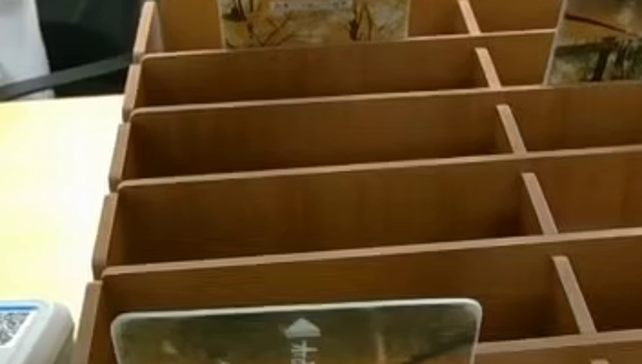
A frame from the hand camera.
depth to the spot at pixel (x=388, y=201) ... 0.19 m.
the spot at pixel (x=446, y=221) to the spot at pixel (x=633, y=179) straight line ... 0.05 m.
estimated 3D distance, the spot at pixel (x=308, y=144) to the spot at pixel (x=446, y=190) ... 0.04 m.
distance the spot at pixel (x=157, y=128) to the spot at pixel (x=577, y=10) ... 0.11 m.
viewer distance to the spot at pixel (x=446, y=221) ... 0.19 m.
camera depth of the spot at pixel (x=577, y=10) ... 0.19 m.
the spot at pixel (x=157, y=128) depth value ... 0.21 m.
